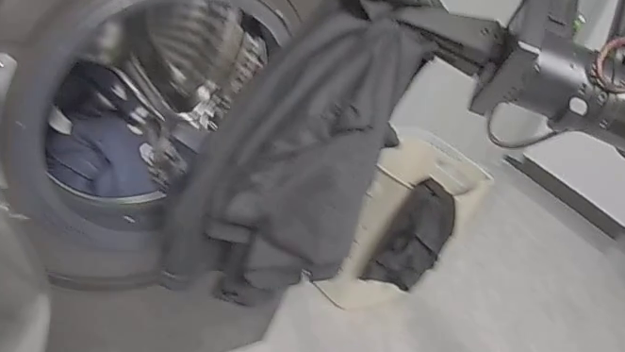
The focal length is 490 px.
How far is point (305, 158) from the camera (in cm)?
32.3
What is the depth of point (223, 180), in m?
0.34
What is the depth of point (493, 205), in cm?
201.9
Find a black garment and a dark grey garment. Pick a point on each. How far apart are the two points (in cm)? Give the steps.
Black garment: pixel (418, 234), depth ≈ 89.4 cm
Dark grey garment: pixel (267, 209), depth ≈ 33.6 cm
Gap in the image plane ≈ 27.2 cm
Depth gap = 89.4 − 33.6 = 55.8 cm
Distance = √(gap in the image plane² + depth gap²) = √(27.2² + 55.8²) = 62.1 cm
